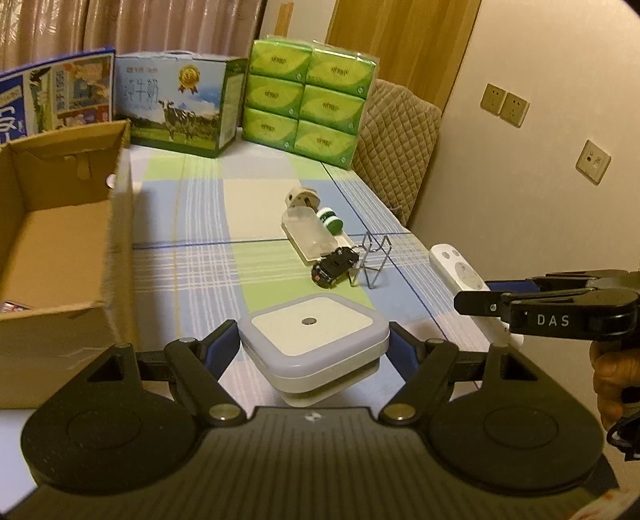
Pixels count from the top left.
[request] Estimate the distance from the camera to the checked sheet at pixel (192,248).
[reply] 36.2 cm or so.
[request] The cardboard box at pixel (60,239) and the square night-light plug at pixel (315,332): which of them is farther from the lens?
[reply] The cardboard box.
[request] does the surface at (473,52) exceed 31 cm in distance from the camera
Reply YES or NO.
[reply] YES
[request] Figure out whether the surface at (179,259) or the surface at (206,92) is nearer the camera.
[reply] The nearer one is the surface at (179,259).
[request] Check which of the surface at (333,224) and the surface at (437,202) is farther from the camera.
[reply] It would be the surface at (437,202).
